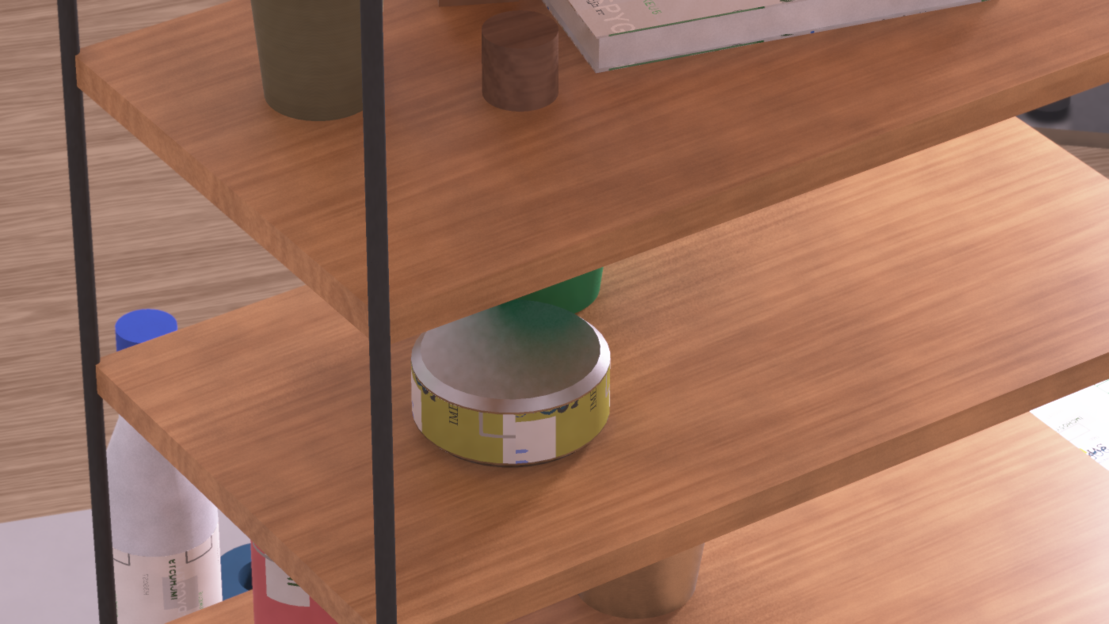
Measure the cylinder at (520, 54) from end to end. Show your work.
Actual span ≈ 4.2 cm
Edge pixels: (520, 10), (520, 111)
Span in pixels = 111 - 10 = 101 px
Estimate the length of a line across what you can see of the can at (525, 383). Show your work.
Actual span ≈ 8.4 cm
Edge pixels: (411, 383), (609, 383)
Span in pixels = 609 - 411 = 198 px
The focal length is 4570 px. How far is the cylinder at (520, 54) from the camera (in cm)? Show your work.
Depth = focal length * actual span / span in pixels = 4570 * 4.2 / 101 = 190.0 cm
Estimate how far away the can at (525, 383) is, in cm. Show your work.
Depth = focal length * actual span / span in pixels = 4570 * 8.4 / 198 = 193.9 cm
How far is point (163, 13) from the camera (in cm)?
447.2
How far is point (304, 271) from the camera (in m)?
1.792
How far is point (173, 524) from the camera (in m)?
2.235
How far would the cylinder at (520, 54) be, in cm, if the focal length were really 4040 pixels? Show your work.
Depth = focal length * actual span / span in pixels = 4040 * 4.2 / 101 = 168.0 cm
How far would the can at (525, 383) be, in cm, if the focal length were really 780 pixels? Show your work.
Depth = focal length * actual span / span in pixels = 780 * 8.4 / 198 = 33.1 cm
